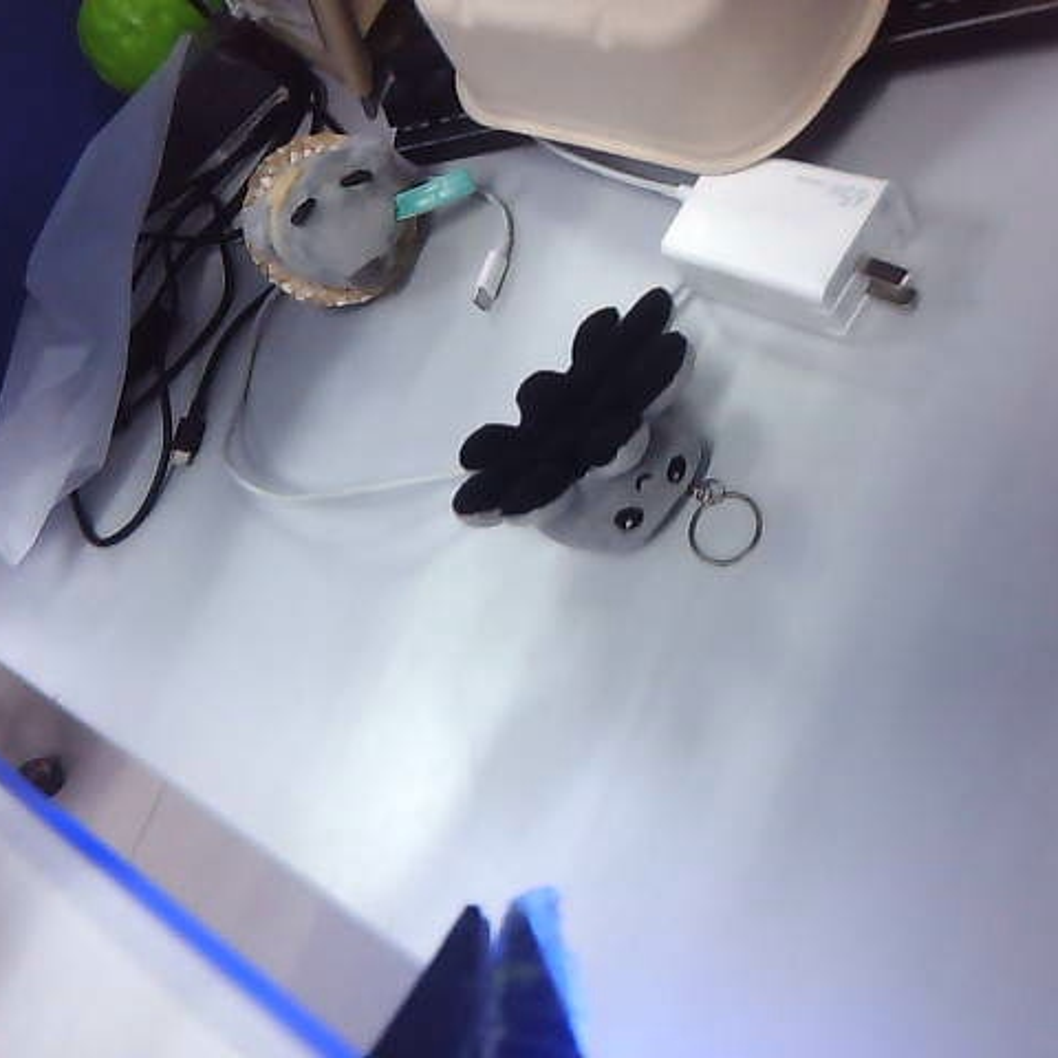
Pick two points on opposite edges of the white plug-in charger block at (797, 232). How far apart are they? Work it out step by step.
Physical span ≈ 5.0 cm
Endpoints: (778, 323), (811, 166)
Span in pixels = √((811 - 778)² + (323 - 166)²) = 160 px
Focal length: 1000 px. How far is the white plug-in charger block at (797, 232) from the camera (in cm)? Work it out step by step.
Distance = focal length × physical span / span in pixels = 1000 × 5.0 / 160 = 31.2 cm
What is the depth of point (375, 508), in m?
0.41
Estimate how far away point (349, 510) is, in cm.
42.2
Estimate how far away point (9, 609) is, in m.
0.53
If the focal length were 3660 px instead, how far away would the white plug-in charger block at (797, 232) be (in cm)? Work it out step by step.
Distance = focal length × physical span / span in pixels = 3660 × 5.0 / 160 = 114.4 cm
